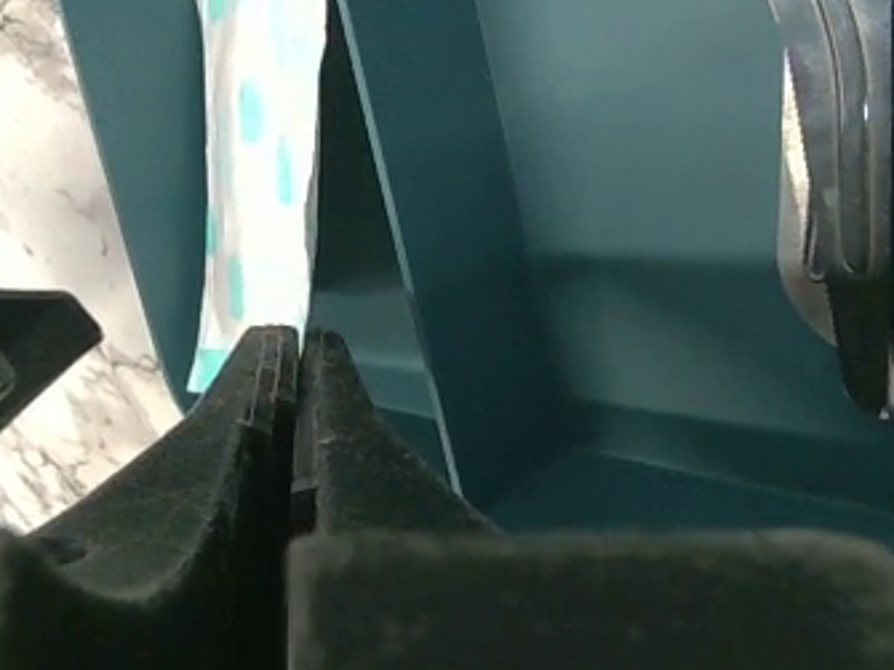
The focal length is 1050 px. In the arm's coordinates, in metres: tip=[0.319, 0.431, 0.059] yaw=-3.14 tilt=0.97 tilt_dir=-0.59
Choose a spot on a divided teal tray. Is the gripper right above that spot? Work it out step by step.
Divided teal tray: pixel (551, 289)
Going straight down, the gripper lands at: (491, 282)
Offset right in the picture ≈ 0.013 m
Offset up in the picture ≈ 0.004 m
Picture right, in the arm's axes = (cos(yaw), sin(yaw)) = (cos(-3.14), sin(-3.14)) = (-1.000, -0.002)
Picture up, in the arm's axes = (-sin(yaw), cos(yaw)) = (0.002, -1.000)
Move = offset right × picture right + offset up × picture up = 0.013 × (-1.000, -0.002) + 0.004 × (0.002, -1.000) = (-0.013, -0.004) m
Goal = tip + move = (0.319, 0.431) + (-0.013, -0.004) = (0.306, 0.427) m
Distance to move = √((-0.013)² + (-0.004)²) = 0.014 m
Lined up (within 0.02 m)? 0.014 < 0.02, so yes
